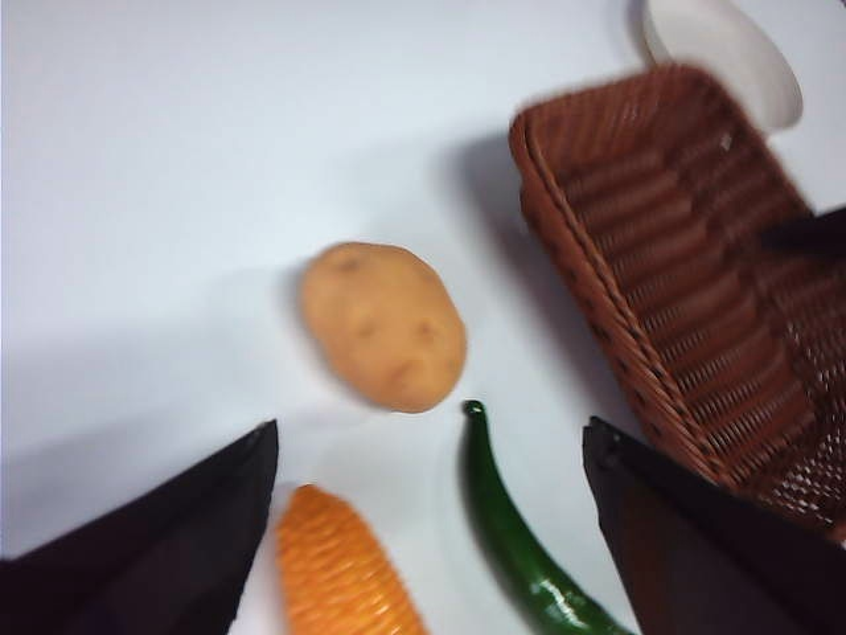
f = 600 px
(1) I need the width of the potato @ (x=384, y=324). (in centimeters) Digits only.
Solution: 6.9
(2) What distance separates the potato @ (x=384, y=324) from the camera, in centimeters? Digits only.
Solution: 26.1
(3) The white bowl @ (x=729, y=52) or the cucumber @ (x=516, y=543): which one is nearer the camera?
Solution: cucumber
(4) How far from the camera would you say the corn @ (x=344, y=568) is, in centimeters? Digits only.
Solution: 22.5
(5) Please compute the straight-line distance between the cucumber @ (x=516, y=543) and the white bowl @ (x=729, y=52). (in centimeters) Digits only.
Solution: 57.3
